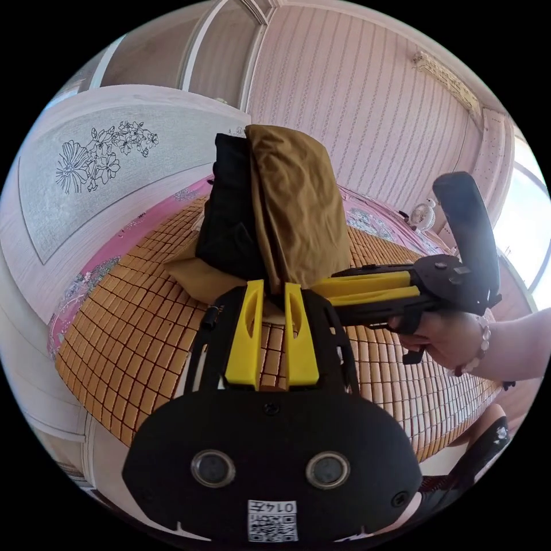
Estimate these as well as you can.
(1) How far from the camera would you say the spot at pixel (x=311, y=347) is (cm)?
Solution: 7.4
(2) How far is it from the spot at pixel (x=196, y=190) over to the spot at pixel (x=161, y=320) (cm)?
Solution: 67.1
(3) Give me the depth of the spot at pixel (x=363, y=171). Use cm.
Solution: 132.2
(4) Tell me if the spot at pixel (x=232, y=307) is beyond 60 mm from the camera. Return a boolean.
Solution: true
